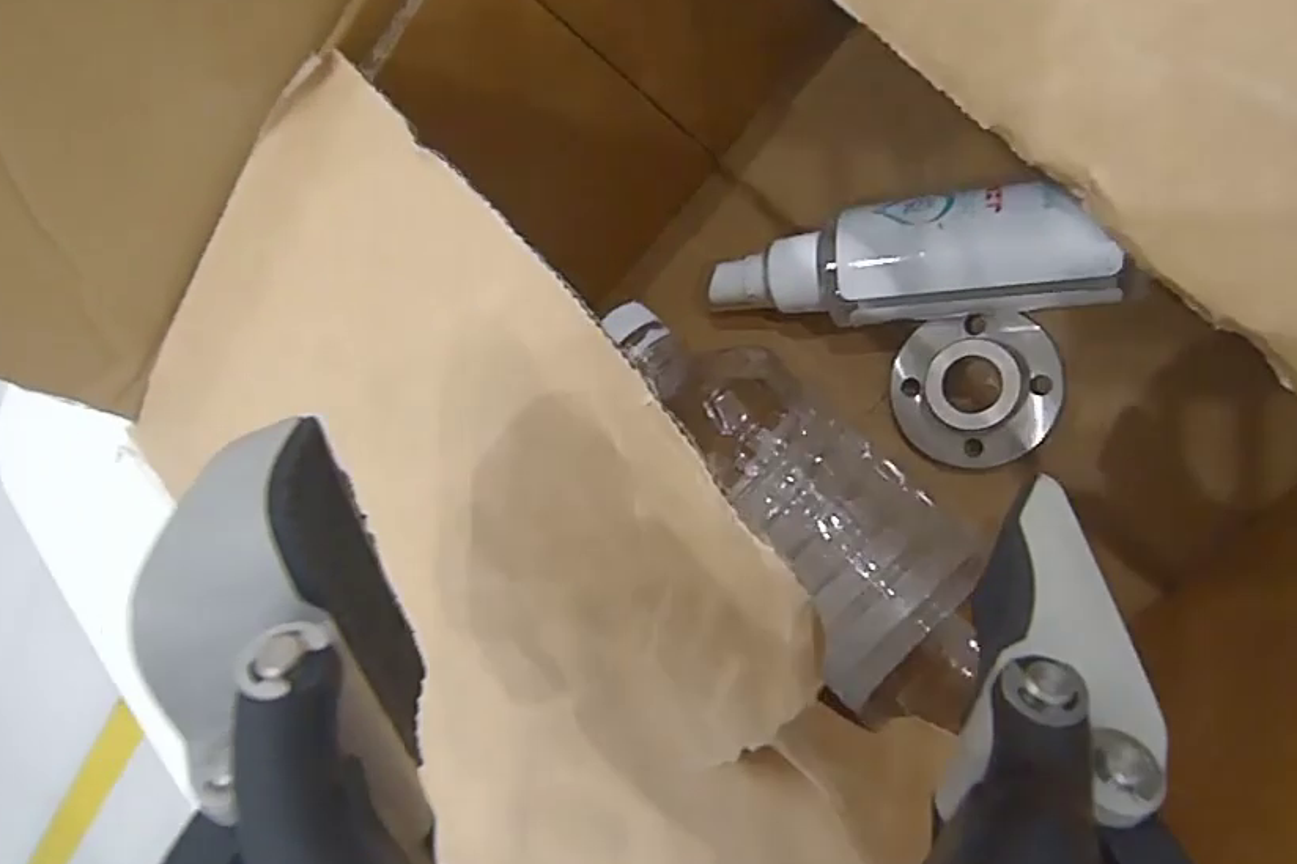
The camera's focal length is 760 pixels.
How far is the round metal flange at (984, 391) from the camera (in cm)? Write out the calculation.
Physical size ≈ 5.6 cm
Edge pixels: (891, 391), (1063, 391)
Apparent size = 1063 - 891 = 172 px
Distance = focal length * physical size / apparent size = 760 * 5.6 / 172 = 24.7 cm
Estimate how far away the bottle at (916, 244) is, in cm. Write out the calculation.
Physical size ≈ 3.9 cm
Edge pixels: (912, 198), (925, 319)
Apparent size = sqrt((925 - 912)^2 + (319 - 198)^2) = 122 px
Distance = focal length * physical size / apparent size = 760 * 3.9 / 122 = 24.3 cm
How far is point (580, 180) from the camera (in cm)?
24.2
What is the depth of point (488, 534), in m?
0.15
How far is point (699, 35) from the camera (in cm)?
23.8
